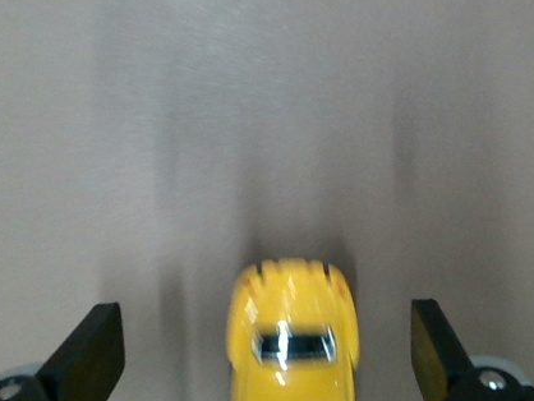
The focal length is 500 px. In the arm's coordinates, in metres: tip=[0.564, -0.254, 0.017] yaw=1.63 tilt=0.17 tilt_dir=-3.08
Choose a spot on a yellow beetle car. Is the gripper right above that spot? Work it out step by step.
Yellow beetle car: at (291, 346)
Going straight down, the gripper lands at: (269, 308)
Gap right in the picture ≈ 0.008 m
Gap up in the picture ≈ -0.007 m
Picture right, in the arm's axes = (cos(yaw), sin(yaw)) = (cos(1.63), sin(1.63)) = (-0.059, 0.998)
Picture up, in the arm's axes = (-sin(yaw), cos(yaw)) = (-0.998, -0.059)
Move = gap right × picture right + gap up × picture up = 0.008 × (-0.059, 0.998) + (-0.007) × (-0.998, -0.059) = (0.007, 0.008) m
Goal = tip + move = (0.564, -0.254) + (0.007, 0.008) = (0.571, -0.246) m
Distance to move = √(0.007² + 0.008²) = 0.011 m
Lined up (within 0.02 m)? 0.011 < 0.02, so yes
